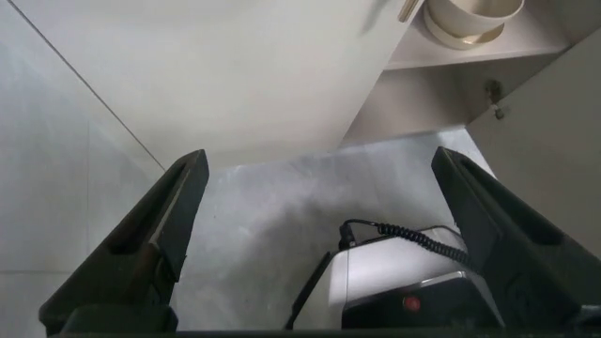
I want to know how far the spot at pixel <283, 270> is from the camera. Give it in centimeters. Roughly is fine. Somewhere near 77 centimeters.
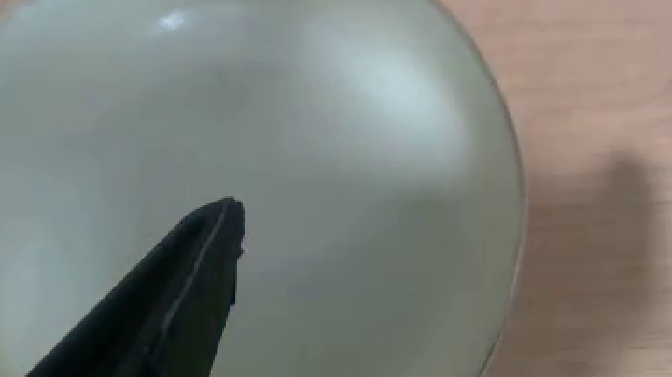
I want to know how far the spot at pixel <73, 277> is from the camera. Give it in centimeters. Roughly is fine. Somewhere near 18 centimeters.
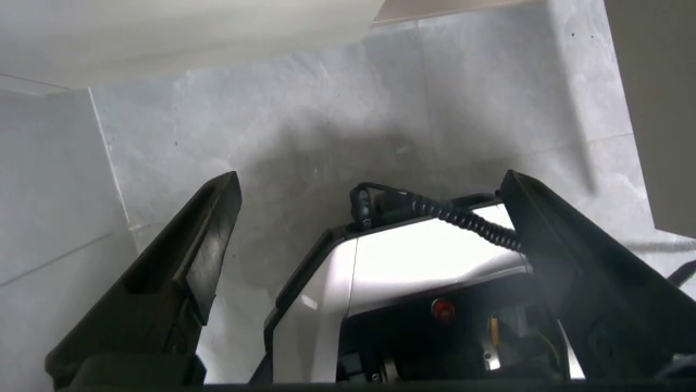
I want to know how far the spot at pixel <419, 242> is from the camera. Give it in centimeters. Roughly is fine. Somewhere near 41 centimeters.
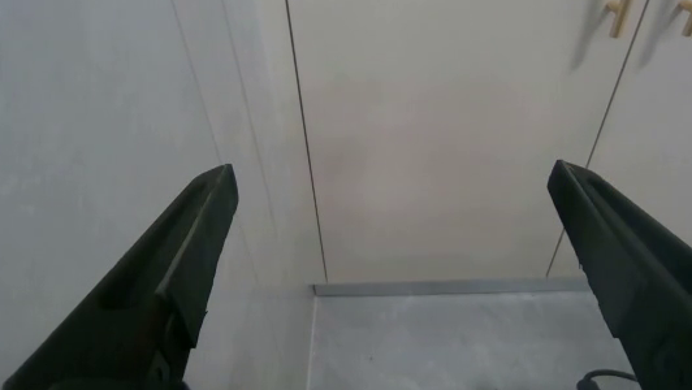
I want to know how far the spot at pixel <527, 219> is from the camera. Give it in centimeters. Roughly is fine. Somewhere near 66 centimeters.
